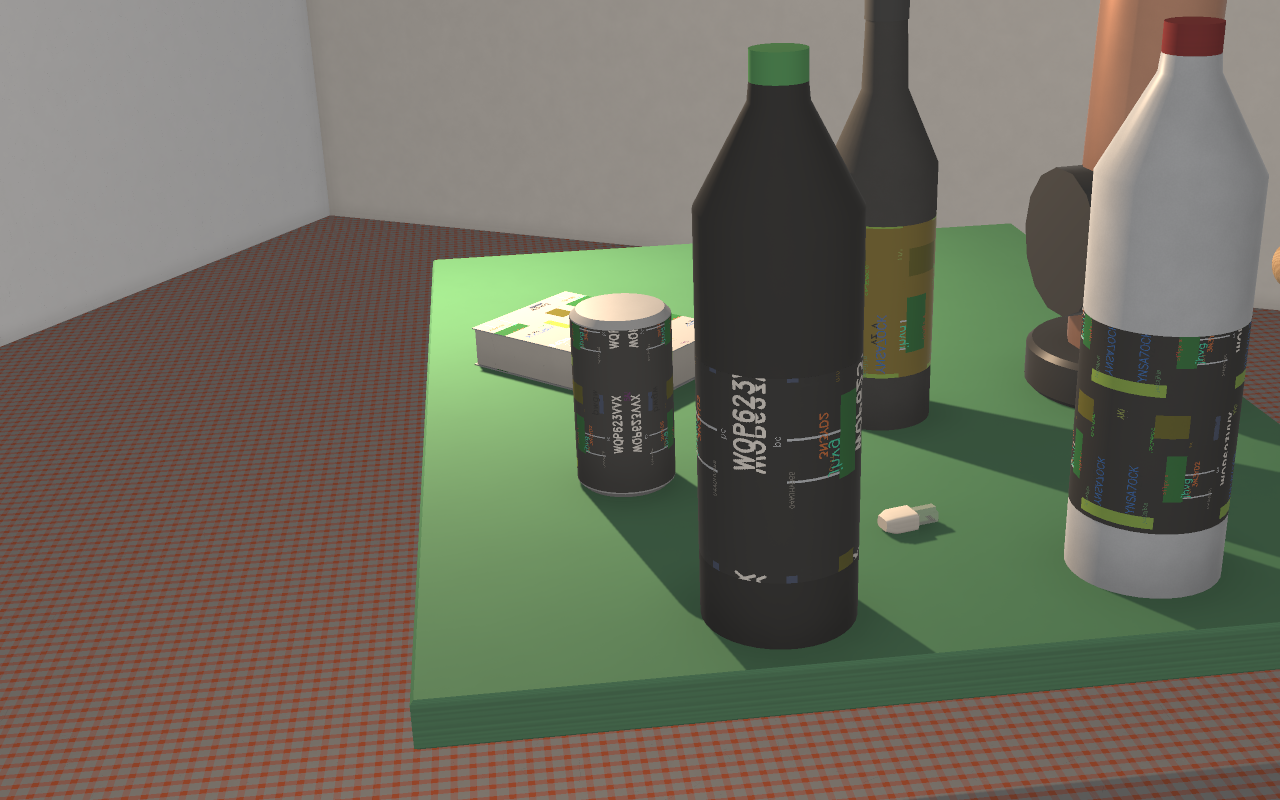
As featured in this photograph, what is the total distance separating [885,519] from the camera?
929 millimetres

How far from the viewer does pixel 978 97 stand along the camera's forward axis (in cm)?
424.9

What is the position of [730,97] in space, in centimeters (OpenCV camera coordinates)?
(27.4, -91.6, 457.8)

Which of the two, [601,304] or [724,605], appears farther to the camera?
[601,304]

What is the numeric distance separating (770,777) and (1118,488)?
147.4 centimetres

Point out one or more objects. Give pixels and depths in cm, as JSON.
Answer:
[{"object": "can", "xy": [623, 393], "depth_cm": 96.3}, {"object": "plug", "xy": [907, 518], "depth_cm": 92.8}]

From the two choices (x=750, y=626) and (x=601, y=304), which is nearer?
(x=750, y=626)

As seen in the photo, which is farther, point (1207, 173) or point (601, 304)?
point (601, 304)

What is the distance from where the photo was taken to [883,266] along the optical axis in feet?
3.408

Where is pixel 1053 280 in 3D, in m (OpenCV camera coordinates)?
(0.305, -0.088, 1.116)

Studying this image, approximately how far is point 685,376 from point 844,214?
1.509ft

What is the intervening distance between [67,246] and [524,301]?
333.7 cm

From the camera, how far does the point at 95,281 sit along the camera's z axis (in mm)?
4451

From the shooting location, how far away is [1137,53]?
1021 millimetres

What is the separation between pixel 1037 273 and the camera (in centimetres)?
113.9

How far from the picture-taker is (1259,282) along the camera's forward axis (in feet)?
13.413

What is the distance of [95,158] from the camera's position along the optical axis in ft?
14.396

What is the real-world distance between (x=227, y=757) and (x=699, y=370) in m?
1.755
